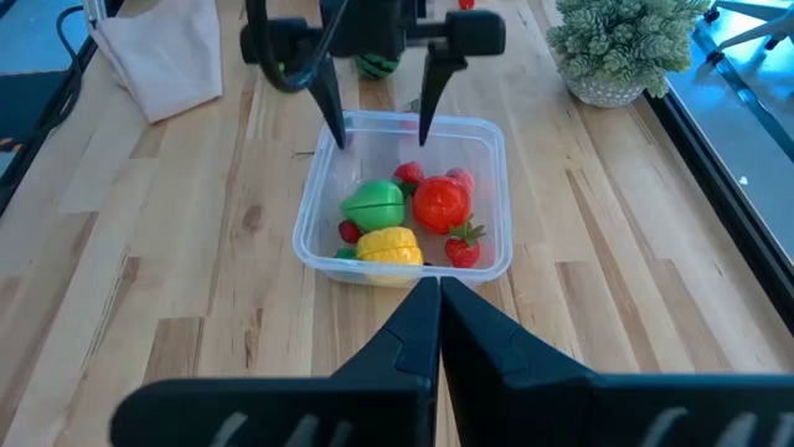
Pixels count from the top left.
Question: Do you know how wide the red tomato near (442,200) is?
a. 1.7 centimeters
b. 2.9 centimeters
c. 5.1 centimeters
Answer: c

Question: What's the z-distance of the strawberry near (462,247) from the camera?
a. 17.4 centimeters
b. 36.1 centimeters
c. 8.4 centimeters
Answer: b

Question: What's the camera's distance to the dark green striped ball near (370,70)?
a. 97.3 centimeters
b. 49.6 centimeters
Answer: b

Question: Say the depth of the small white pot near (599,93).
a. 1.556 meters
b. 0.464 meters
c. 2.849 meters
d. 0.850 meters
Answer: b

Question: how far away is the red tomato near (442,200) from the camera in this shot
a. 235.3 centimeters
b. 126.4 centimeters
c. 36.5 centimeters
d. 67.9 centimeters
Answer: c

